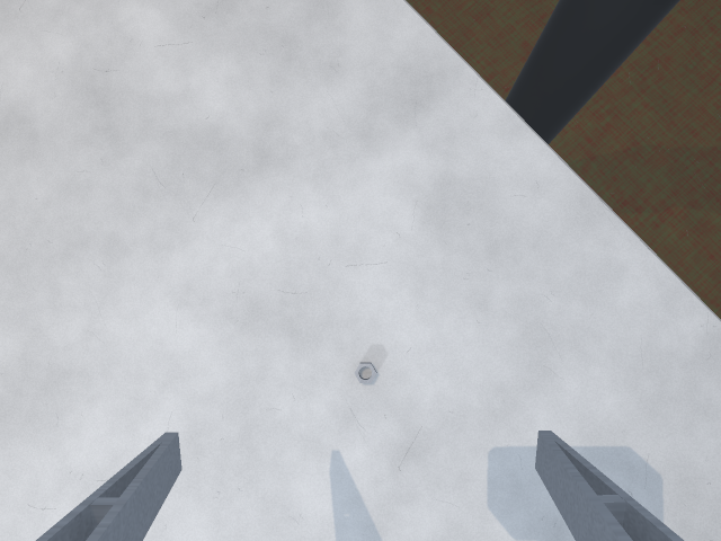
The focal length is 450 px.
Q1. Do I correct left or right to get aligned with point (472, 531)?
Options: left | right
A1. right

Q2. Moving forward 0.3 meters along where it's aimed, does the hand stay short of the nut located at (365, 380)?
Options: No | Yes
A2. No

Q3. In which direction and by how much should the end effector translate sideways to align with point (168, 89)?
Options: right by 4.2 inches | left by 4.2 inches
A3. left by 4.2 inches

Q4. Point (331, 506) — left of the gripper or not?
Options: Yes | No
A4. Yes

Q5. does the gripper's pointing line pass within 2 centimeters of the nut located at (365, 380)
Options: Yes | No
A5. No

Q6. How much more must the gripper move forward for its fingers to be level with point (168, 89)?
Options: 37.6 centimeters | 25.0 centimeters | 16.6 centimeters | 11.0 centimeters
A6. 16.6 centimeters

